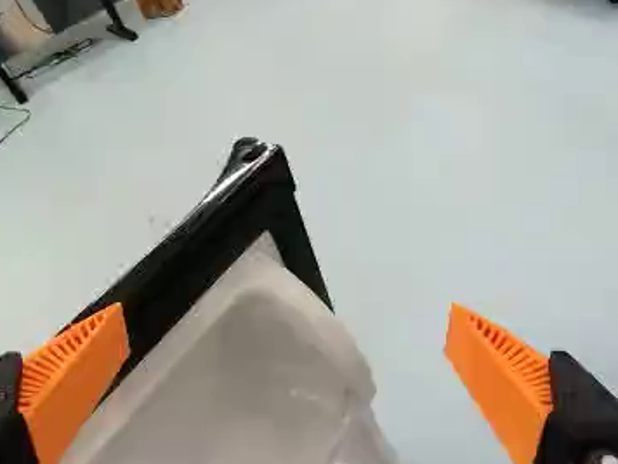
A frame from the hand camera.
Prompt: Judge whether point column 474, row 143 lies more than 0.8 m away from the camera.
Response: yes

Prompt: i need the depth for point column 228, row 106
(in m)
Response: 2.0 m

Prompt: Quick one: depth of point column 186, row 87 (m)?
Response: 2.2 m

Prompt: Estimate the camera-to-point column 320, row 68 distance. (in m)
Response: 2.0 m

